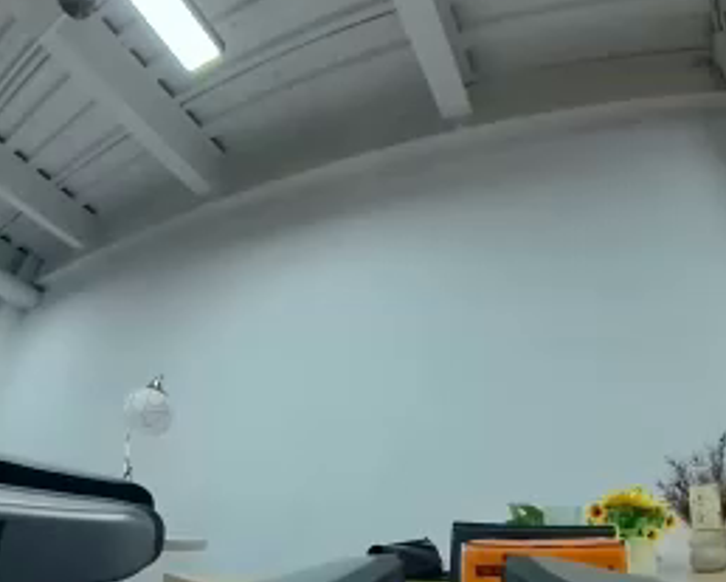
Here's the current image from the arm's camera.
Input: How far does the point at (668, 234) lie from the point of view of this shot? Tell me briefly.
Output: Roughly 139 cm.
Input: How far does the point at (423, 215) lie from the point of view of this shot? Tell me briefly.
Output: Roughly 203 cm.
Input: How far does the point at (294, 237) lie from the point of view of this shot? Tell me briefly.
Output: Roughly 241 cm.
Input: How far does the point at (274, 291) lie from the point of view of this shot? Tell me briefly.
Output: Roughly 226 cm.
